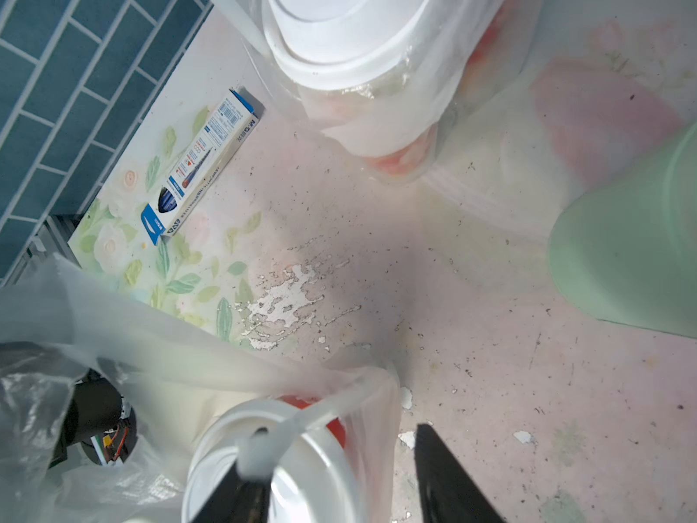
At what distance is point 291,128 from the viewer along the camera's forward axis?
0.340m

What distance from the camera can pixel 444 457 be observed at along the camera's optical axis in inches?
3.03

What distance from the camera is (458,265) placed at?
0.275 meters

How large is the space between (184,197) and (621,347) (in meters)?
0.454

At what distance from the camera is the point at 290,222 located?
12.97 inches

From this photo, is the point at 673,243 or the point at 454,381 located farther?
the point at 454,381

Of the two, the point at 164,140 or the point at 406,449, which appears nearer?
the point at 406,449

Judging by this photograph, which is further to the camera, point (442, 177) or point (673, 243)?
point (442, 177)

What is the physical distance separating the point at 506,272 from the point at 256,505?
10.00 inches

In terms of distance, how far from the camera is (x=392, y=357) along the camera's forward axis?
0.931 ft

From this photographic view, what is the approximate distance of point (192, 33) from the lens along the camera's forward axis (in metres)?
0.444

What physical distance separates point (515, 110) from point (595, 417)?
247 mm

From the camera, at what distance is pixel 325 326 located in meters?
0.306

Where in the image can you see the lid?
(299,470)

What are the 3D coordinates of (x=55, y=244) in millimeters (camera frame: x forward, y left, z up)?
(448, 467, 25)

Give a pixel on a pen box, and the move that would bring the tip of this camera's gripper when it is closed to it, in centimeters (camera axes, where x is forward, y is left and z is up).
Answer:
[198,168], offset (26.3, 18.1, 15.9)

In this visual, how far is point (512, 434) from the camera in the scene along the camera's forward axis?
25.0cm

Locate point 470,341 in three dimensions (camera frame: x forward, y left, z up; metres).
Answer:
(0.265, -0.109, -0.067)

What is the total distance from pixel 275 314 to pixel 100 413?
0.242m
